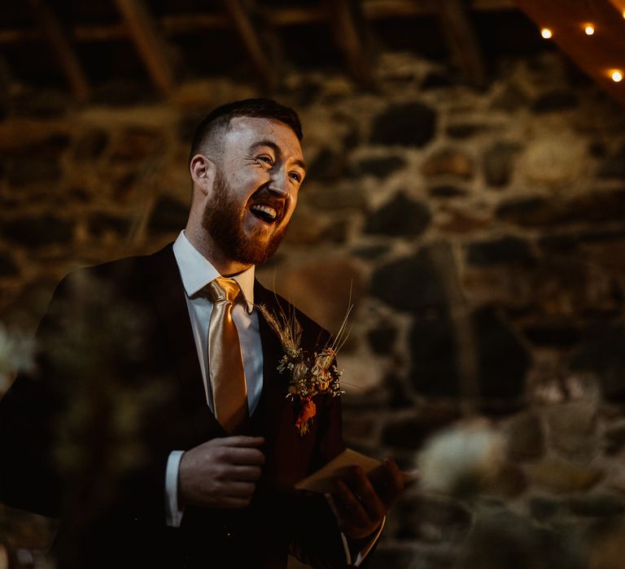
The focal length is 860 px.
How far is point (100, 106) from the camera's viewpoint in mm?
3709

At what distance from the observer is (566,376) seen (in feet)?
10.3

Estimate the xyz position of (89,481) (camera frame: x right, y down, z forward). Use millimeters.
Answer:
(-223, 198, 860)

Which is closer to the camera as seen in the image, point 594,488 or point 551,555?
point 551,555

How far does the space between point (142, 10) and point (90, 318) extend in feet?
8.11

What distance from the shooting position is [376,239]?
342 cm

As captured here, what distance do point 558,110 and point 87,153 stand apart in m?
1.95

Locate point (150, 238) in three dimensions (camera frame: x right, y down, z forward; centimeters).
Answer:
(-67, -19, 356)

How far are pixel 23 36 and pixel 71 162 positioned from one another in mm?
542

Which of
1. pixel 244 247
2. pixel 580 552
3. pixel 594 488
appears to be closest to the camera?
pixel 580 552

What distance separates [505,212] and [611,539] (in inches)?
90.2

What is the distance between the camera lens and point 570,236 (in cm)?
324

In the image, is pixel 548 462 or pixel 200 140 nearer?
pixel 200 140

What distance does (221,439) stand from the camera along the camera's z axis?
138 cm

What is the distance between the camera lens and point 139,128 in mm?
3664

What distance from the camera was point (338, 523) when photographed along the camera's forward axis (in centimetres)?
164

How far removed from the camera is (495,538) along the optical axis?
1233 mm

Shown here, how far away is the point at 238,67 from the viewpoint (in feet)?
11.8

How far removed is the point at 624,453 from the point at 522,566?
78.9 inches

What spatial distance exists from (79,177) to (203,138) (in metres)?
2.18

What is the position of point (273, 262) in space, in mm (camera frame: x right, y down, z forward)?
(-159, -87, 3457)

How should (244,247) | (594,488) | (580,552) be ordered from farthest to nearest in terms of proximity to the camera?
(594,488) → (244,247) → (580,552)

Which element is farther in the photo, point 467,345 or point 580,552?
point 467,345
